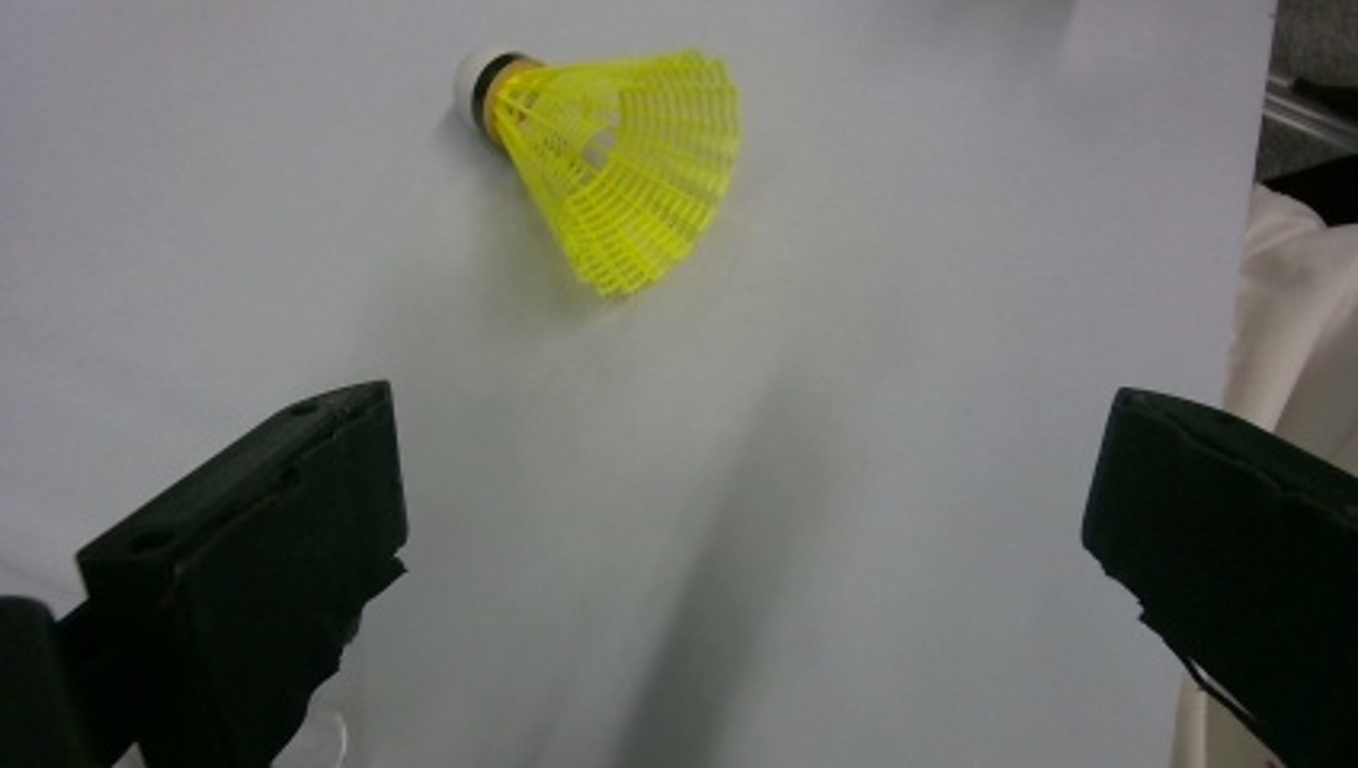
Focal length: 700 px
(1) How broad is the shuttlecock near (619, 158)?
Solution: 60 mm
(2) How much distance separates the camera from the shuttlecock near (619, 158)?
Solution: 205 mm
